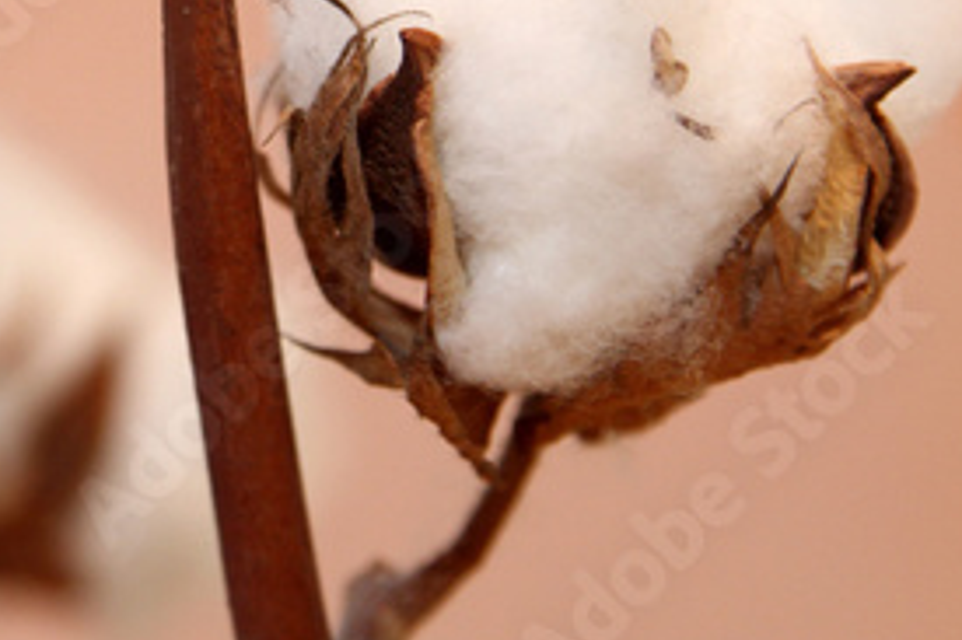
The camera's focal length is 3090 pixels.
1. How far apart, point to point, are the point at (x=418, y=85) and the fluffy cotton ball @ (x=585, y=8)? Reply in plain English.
I'd say 1.6 centimeters.
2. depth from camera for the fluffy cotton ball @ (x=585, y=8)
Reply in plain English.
About 25.5 centimeters.
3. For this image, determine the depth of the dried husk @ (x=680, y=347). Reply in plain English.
Estimated at 25.0 centimeters.
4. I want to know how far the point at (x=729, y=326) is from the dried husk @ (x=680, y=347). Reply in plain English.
The distance is about 0.4 centimeters.
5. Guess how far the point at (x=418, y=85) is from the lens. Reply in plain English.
Approximately 25.0 centimeters.
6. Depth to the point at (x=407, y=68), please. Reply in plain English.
25.0 centimeters.
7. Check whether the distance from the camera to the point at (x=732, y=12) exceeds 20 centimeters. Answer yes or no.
Yes
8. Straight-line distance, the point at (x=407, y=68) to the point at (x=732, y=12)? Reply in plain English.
The distance is about 2.9 centimeters.
